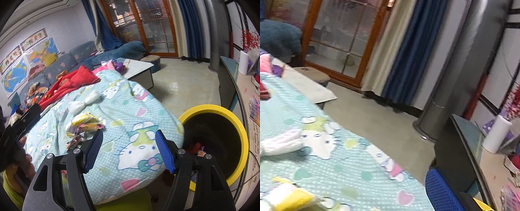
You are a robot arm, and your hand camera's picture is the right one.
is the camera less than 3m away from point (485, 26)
yes
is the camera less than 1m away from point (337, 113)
no
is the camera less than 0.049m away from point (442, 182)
no
